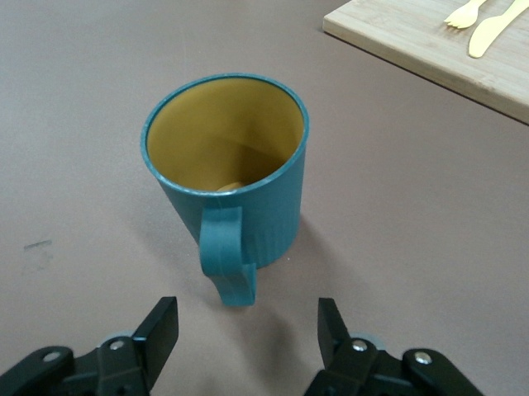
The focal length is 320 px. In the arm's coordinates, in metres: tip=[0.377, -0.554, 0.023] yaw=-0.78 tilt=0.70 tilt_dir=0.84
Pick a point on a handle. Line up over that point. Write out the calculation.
Handle: at (232, 276)
Going straight down, the gripper lands at: (253, 337)
Gap right in the image ≈ -0.003 m
Gap up in the image ≈ 0.011 m
Image right, in the arm's axes = (cos(yaw), sin(yaw)) = (cos(-0.78), sin(-0.78)) = (0.711, -0.703)
Image up, in the arm's axes = (-sin(yaw), cos(yaw)) = (0.703, 0.711)
Move = gap right · image right + gap up · image up = -0.003 · (0.711, -0.703) + 0.011 · (0.703, 0.711) = (0.006, 0.010) m
Goal = tip + move = (0.377, -0.554) + (0.006, 0.010) = (0.383, -0.544) m
Length of the move = √(0.006² + 0.010²) = 0.012 m
Lined up before the move (within 0.02 m)? 0.012 < 0.02, so yes
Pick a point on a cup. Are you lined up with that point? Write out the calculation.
Cup: at (225, 139)
Going straight down, the gripper lands at: (253, 337)
Gap right in the image ≈ -0.014 m
Gap up in the image ≈ 0.114 m
Image right, in the arm's axes = (cos(yaw), sin(yaw)) = (cos(-0.78), sin(-0.78)) = (0.711, -0.703)
Image up, in the arm's axes = (-sin(yaw), cos(yaw)) = (0.703, 0.711)
Move = gap right · image right + gap up · image up = -0.014 · (0.711, -0.703) + 0.114 · (0.703, 0.711) = (0.070, 0.091) m
Goal = tip + move = (0.377, -0.554) + (0.070, 0.091) = (0.447, -0.463) m
Length of the move = √(0.070² + 0.091²) = 0.115 m
Lined up (within 0.02 m)? 0.115 ≥ 0.02, so no
